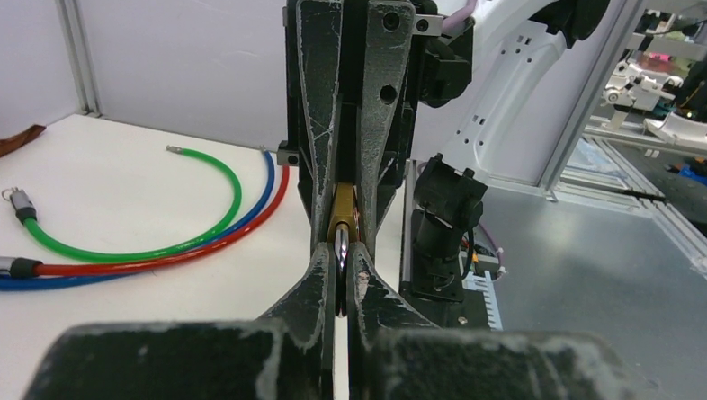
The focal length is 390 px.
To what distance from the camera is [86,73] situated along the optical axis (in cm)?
82.5

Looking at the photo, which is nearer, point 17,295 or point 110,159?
point 17,295

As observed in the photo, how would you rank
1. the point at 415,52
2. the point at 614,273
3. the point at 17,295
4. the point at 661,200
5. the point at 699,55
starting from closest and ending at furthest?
the point at 415,52, the point at 17,295, the point at 614,273, the point at 699,55, the point at 661,200

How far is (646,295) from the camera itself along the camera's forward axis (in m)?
0.584

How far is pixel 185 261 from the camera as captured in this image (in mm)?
494

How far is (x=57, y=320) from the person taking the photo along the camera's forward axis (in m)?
0.401

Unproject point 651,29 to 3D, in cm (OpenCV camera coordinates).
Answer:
(59.5, -34.1, 77.8)

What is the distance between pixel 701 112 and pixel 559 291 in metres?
0.980

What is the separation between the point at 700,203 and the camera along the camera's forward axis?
118.1 centimetres

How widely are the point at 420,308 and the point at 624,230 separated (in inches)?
19.57

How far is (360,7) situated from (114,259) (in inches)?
17.80

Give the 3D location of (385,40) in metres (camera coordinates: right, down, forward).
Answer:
(0.014, -0.072, 0.176)

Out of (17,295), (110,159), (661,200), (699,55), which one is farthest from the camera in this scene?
(661,200)

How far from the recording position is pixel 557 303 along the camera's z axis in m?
0.539

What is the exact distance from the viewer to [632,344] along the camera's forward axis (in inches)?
19.54

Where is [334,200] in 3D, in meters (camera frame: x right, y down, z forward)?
(-0.008, 0.000, 0.165)

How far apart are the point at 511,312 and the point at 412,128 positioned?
0.390m

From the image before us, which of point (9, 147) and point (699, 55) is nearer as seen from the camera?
point (9, 147)

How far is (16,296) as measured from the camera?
0.418 metres

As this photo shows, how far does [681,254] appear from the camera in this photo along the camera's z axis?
0.692m

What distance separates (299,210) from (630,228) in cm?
62.8

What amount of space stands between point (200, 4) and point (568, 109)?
2.394ft

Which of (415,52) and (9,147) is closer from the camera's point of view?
(415,52)
